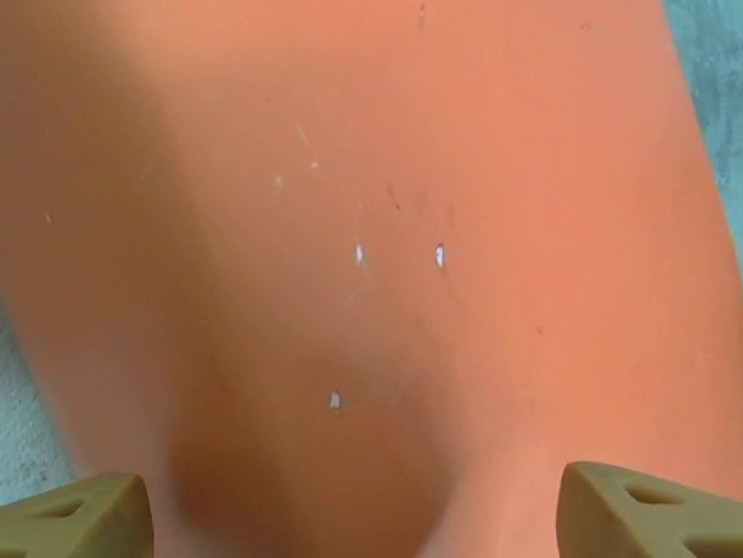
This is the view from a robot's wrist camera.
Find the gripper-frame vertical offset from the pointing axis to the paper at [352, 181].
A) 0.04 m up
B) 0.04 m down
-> A)
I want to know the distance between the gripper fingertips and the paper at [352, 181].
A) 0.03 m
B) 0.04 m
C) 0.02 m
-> B)
